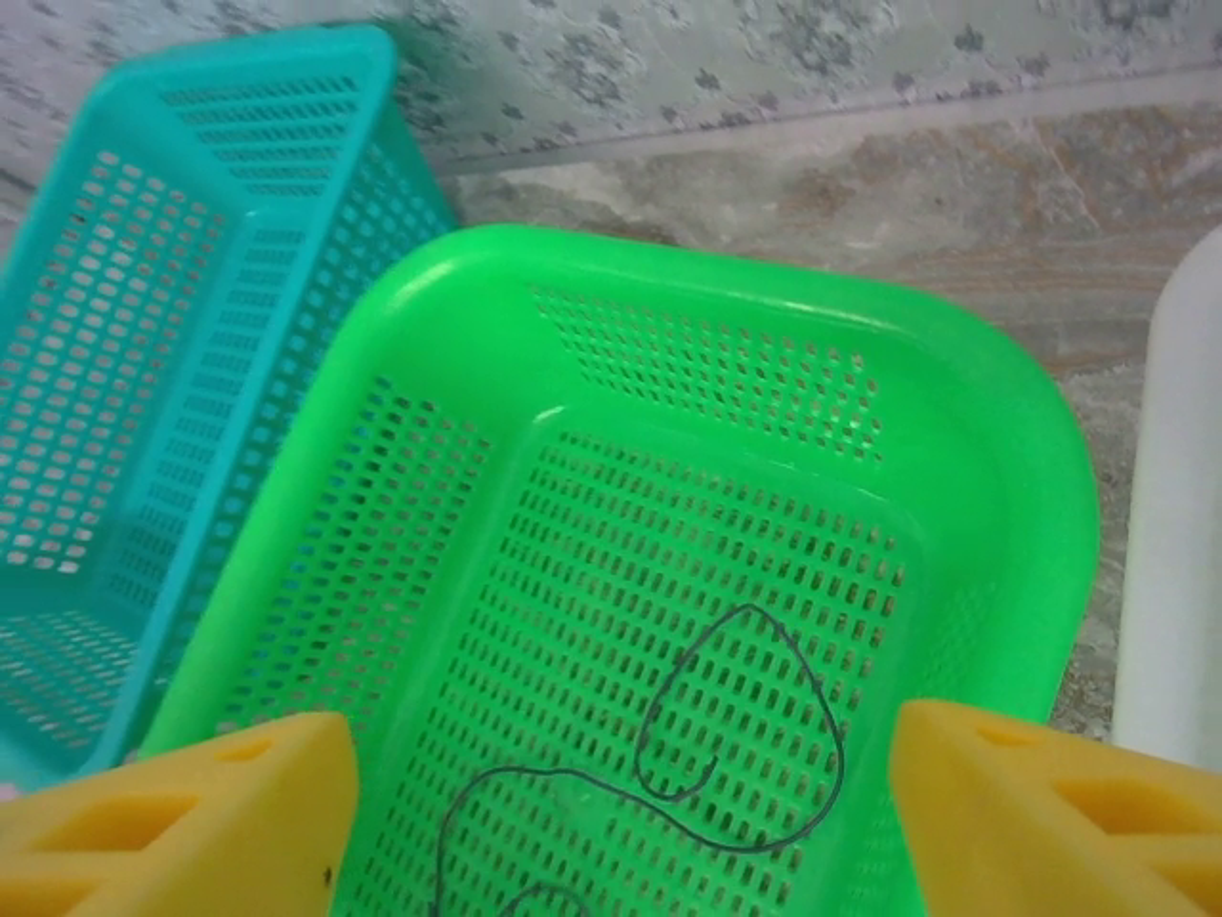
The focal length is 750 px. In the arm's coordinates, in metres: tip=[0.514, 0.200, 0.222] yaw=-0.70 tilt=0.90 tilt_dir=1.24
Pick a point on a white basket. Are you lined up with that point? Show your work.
White basket: at (1169, 679)
Going straight down, the gripper lands at: (858, 746)
Offset right in the image: about 0.075 m
Offset up in the image: about 0.010 m
Image right, in the arm's axes = (cos(yaw), sin(yaw)) = (cos(-0.70), sin(-0.70)) = (0.765, -0.644)
Image up, in the arm's axes = (-sin(yaw), cos(yaw)) = (0.644, 0.765)
Move = offset right * image right + offset up * image up = 0.075 * (0.765, -0.644) + 0.010 * (0.644, 0.765) = (0.064, -0.041) m
Goal = tip + move = (0.514, 0.200) + (0.064, -0.041) = (0.578, 0.159) m
Length of the move = sqrt(0.064^2 + (-0.041)^2) = 0.076 m
Lined up (within 0.02 m)? 0.076 >= 0.02, so no
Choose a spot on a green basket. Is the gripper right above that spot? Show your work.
Green basket: at (566, 447)
Going straight down, the gripper lands at: (858, 746)
Offset right in the image: about -0.112 m
Offset up in the image: about 0.132 m
Image right, in the arm's axes = (cos(yaw), sin(yaw)) = (cos(-0.70), sin(-0.70)) = (0.765, -0.644)
Image up, in the arm's axes = (-sin(yaw), cos(yaw)) = (0.644, 0.765)
Move = offset right * image right + offset up * image up = -0.112 * (0.765, -0.644) + 0.132 * (0.644, 0.765) = (-0.001, 0.173) m
Goal = tip + move = (0.514, 0.200) + (-0.001, 0.173) = (0.513, 0.373) m
Length of the move = sqrt((-0.001)^2 + 0.173^2) = 0.173 m
Lined up (within 0.02 m)? 0.173 >= 0.02, so no
